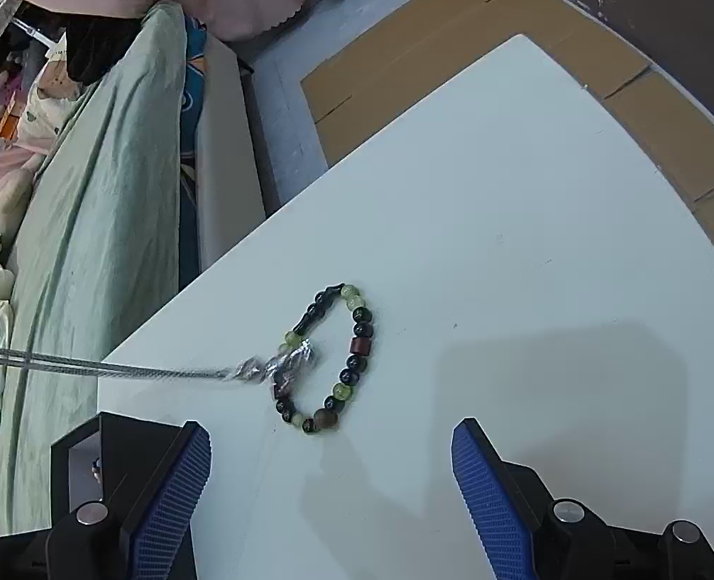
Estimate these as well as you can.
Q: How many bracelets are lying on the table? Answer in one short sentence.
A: There is one bracelet on the table.
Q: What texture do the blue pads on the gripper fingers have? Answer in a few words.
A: Fine raised ridges
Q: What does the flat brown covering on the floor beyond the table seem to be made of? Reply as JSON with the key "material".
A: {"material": "cardboard"}
Q: Find the depth of the black jewelry box at x=116, y=449. (Unit: cm) Digits only.
A: 21.3
